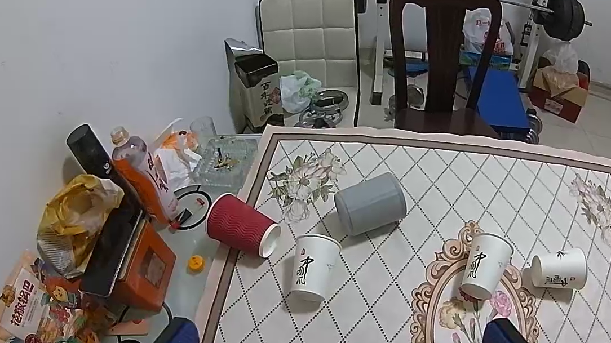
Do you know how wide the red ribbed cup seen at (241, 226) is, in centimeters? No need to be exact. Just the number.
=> 8
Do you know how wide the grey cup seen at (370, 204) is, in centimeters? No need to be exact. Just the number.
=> 11
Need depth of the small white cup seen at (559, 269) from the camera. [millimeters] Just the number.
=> 476
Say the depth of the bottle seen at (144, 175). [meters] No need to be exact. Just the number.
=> 0.55
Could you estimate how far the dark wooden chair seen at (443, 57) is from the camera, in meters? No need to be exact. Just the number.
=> 1.16
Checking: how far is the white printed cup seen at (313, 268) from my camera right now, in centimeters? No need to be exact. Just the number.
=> 51
